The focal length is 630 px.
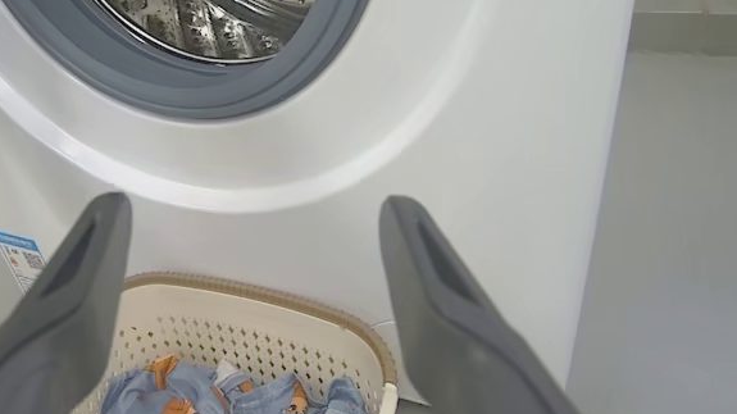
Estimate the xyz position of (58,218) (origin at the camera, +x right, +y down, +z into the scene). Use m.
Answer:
(-0.293, 0.016, 0.567)

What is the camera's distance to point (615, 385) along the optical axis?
2.034 ft

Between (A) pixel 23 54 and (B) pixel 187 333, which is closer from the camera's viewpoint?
(A) pixel 23 54

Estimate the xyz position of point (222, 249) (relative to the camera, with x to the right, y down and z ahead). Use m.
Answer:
(-0.121, 0.037, 0.525)

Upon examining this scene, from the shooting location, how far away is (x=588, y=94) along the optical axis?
35.5 cm

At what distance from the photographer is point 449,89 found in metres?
0.38

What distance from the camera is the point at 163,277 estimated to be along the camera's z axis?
551 millimetres

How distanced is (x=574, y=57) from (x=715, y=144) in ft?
2.03

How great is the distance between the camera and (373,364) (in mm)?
496

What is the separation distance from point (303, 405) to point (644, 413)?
0.929 feet

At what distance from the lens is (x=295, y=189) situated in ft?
1.55

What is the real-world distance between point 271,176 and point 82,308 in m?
0.41

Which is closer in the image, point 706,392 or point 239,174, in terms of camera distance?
point 239,174

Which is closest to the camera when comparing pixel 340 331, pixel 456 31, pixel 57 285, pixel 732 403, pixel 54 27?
pixel 57 285

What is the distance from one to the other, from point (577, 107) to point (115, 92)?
1.071ft

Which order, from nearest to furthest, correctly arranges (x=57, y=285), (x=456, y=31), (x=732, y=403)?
(x=57, y=285) → (x=456, y=31) → (x=732, y=403)

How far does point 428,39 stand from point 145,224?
0.984 feet

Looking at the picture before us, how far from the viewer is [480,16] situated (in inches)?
13.79

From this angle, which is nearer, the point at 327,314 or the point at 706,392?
the point at 327,314

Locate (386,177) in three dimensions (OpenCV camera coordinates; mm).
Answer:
(11, -19, 428)

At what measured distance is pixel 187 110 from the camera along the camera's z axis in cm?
46.3

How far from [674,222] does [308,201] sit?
1.584 ft

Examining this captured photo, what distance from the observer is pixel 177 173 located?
1.660ft
